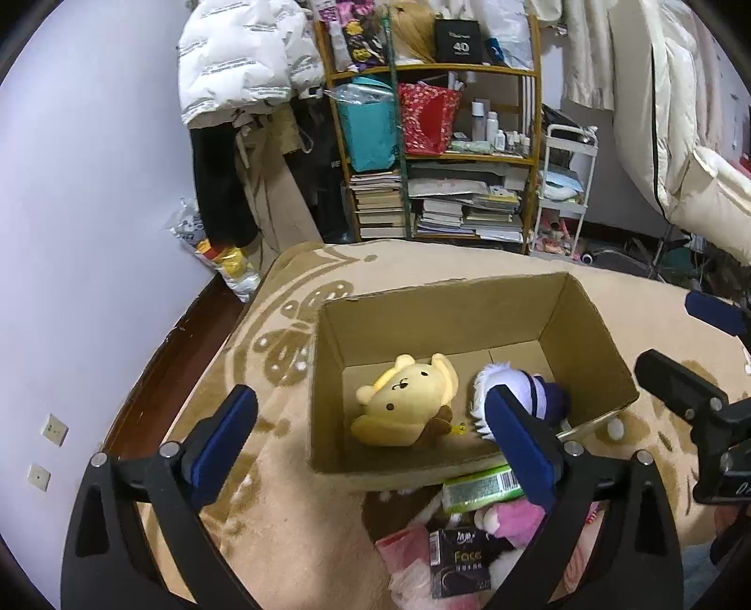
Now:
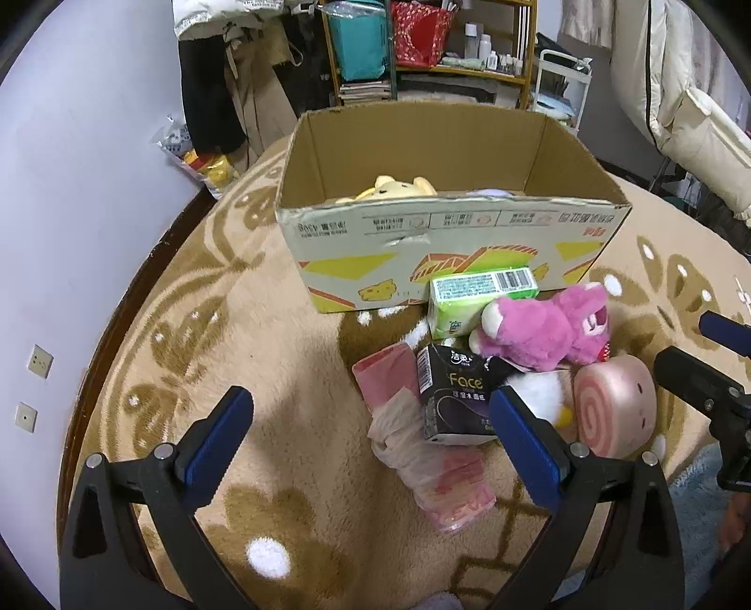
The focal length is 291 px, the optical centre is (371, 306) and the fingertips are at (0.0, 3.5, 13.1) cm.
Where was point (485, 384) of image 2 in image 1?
[484, 554]
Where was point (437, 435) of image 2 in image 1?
[441, 598]
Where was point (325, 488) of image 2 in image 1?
out of view
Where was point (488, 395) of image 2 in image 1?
[486, 564]
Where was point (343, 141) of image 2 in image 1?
[362, 327]
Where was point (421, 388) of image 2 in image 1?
[431, 562]
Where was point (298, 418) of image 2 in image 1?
[329, 572]
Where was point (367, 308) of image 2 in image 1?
[387, 489]
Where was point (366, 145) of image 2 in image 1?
[385, 328]
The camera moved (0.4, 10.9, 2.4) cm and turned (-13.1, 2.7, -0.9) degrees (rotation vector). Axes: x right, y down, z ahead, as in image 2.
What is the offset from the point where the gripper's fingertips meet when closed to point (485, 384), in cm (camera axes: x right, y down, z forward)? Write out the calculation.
Match in image 1: (484, 554)
Lens distortion: too large to triangulate
Depth by eye ≈ 17.7 cm
Right of the camera ≈ 7.6 cm
Down from the camera ≈ 5.1 cm
Offset = (right, down, depth) - fingertips = (7.6, 5.1, 17.7) - (0.0, 3.5, 13.1) = (7.6, 1.6, 4.6) cm
Would the fingertips close on that exact spot? no
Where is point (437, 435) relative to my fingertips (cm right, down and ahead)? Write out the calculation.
Match in image 1: (441, 598)
Lens distortion: too large to triangulate
Depth by eye ≈ 14.7 cm
Right of the camera ≈ 3.7 cm
Down from the camera ≈ 7.2 cm
Offset = (right, down, depth) - fingertips = (3.7, 7.2, 14.7) - (0.0, 3.5, 13.1) = (3.7, 3.7, 1.6) cm
Would the fingertips close on that exact spot? no
